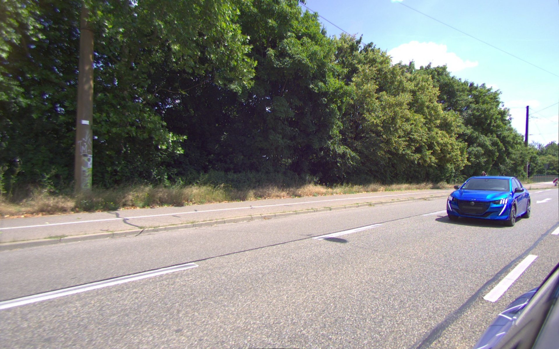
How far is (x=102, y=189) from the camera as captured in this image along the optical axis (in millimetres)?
11815

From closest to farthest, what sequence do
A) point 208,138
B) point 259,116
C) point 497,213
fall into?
point 497,213 < point 259,116 < point 208,138

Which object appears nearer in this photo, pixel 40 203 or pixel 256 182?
pixel 40 203

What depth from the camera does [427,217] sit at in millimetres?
9514

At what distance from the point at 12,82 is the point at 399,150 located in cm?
2227

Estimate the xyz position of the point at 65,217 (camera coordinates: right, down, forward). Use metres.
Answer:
(-6.02, 1.27, 8.25)

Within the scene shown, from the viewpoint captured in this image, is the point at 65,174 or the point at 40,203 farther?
the point at 65,174

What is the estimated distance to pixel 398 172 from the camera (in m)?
23.5

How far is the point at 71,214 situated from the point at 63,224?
4.85 ft

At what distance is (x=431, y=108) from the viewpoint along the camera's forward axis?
2495cm

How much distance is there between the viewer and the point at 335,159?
18.5 m

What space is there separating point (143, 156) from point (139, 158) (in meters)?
0.20

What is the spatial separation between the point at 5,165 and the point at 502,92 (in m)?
45.6

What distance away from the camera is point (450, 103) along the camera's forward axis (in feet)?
105

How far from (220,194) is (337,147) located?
901 centimetres

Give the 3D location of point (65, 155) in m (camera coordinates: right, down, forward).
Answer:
(-8.45, -0.60, 11.63)

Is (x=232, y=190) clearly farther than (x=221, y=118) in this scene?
No

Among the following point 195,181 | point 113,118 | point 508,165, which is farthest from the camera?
point 508,165

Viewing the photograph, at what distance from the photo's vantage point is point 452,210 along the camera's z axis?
9.30m

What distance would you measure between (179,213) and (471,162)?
30.6 metres

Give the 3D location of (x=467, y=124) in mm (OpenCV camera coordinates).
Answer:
(20965, -4873, 31562)

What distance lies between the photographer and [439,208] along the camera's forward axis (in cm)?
1228

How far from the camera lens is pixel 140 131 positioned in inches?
439
